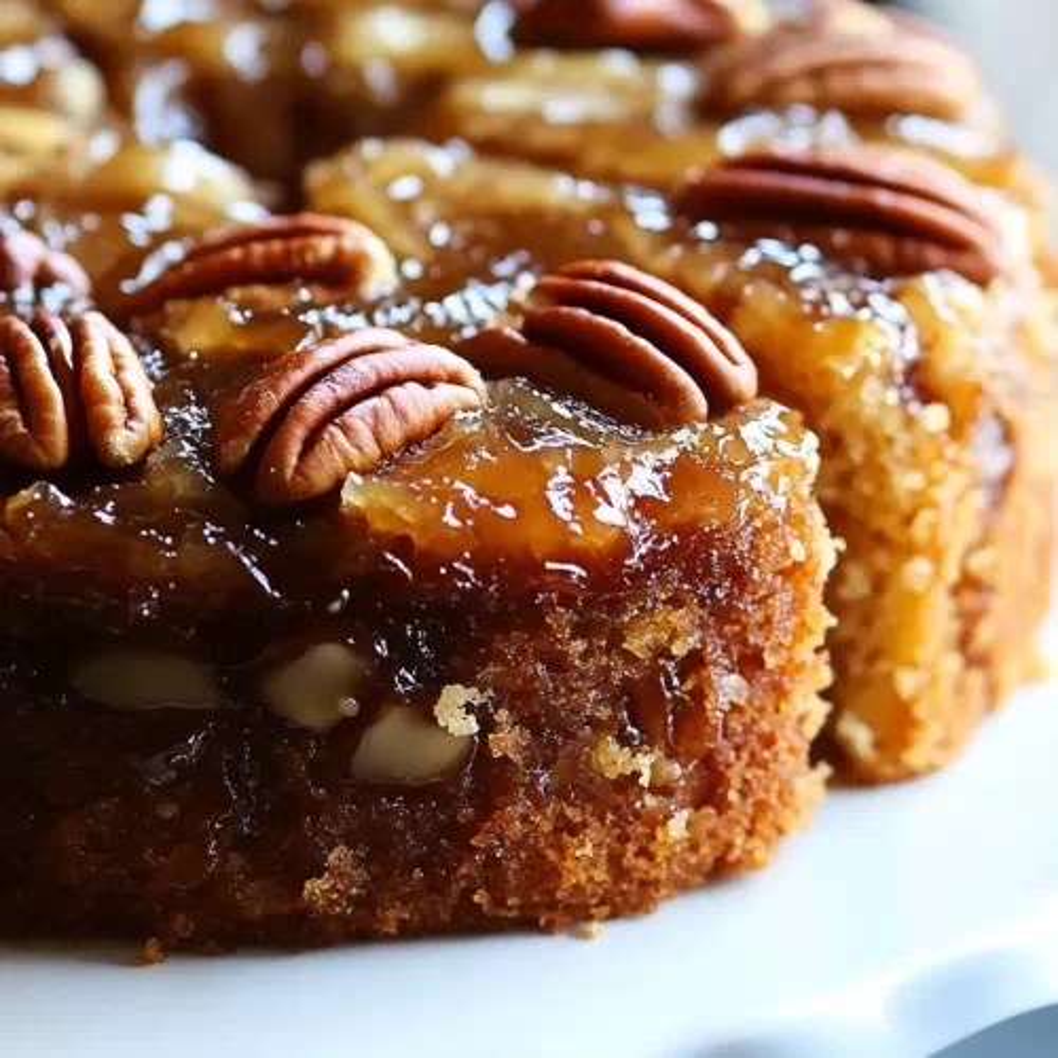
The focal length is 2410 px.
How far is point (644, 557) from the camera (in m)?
0.20
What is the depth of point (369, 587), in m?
0.20
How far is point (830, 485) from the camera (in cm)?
22.3
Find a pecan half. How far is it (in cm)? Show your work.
Pixel: (853, 210)
Endpoints: (688, 180), (1001, 235)
Span in pixels = √((1001 − 688)² + (235 − 180)²) = 318 px
True span ≈ 3.1 cm
Depth = focal length × true span ÷ span in pixels = 2410 × 3.1 ÷ 318 = 23.5 cm
